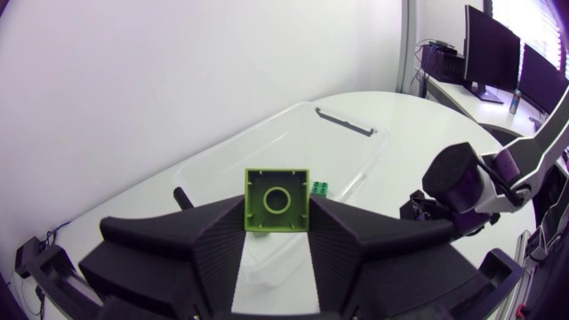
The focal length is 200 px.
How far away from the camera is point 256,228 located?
93 millimetres

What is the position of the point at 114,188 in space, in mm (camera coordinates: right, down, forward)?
(-491, 131, 456)

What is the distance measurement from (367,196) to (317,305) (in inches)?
9.80

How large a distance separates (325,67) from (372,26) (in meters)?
0.423

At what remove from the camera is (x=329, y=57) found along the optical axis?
75.0 cm

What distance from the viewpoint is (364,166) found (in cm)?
22.2

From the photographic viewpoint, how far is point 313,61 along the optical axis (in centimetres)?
71.1

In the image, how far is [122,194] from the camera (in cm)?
46.4

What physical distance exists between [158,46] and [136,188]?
400 millimetres

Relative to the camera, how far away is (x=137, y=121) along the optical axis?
43.9 centimetres

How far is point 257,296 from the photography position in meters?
0.256

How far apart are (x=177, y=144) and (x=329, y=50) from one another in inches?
26.08

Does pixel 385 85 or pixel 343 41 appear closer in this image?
pixel 343 41

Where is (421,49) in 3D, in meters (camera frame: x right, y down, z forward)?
(1.037, -0.681, 1.037)

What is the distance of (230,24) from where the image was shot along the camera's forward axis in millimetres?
474

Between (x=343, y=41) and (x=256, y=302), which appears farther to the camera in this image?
(x=343, y=41)

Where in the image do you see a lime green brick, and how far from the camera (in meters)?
(276, 200), 0.100 meters

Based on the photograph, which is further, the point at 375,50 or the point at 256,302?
the point at 375,50
